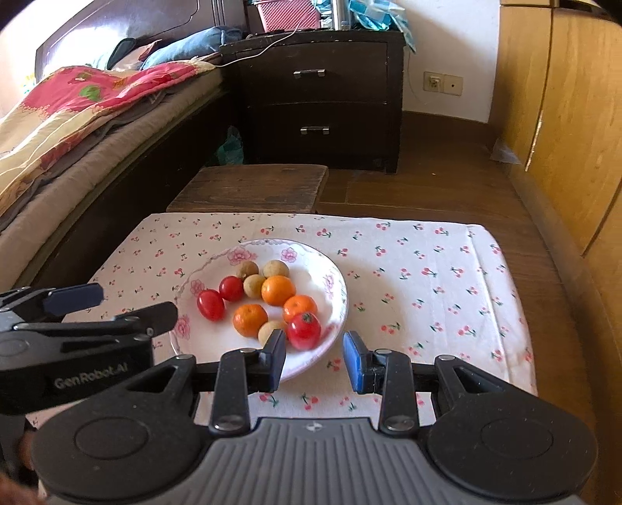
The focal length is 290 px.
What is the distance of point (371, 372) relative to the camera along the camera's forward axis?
9.7 centimetres

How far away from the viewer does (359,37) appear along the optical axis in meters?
0.61

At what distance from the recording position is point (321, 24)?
0.73 meters

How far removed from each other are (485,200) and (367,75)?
1.834ft

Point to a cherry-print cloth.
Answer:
[428,272]

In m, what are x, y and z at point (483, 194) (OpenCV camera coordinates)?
(0.591, -0.264, 0.860)

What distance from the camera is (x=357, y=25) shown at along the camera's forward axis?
0.64 m

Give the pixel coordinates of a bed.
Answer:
(78, 128)

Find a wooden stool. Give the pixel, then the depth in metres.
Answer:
[249,188], 0.488 metres

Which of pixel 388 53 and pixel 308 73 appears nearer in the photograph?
pixel 388 53

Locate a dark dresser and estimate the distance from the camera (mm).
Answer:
(319, 101), 788 mm

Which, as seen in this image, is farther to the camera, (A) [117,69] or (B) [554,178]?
(A) [117,69]

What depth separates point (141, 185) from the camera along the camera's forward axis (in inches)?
20.23

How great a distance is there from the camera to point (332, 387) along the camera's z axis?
24.5cm

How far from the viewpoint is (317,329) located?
0.25 meters

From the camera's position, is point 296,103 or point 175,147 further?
point 296,103

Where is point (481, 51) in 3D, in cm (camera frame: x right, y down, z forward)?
(69.8, -90.5, 78.4)

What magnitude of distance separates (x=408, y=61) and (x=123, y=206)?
3.817 feet

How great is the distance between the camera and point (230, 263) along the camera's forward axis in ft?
1.11

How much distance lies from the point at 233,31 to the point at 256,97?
320 millimetres

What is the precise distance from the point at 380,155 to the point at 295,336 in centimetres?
82.0
